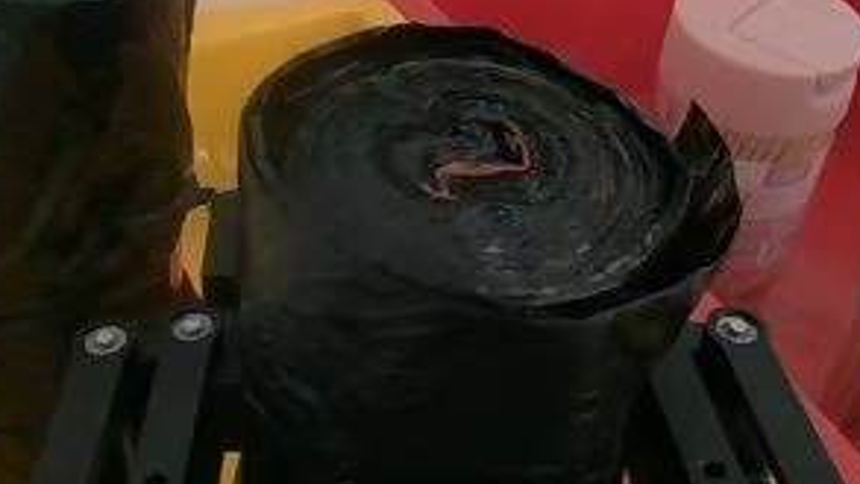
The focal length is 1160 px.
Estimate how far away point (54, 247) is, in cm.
17.8
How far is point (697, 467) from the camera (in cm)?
12.8
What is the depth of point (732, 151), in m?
0.310
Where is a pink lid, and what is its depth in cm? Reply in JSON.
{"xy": [764, 45], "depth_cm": 30.3}
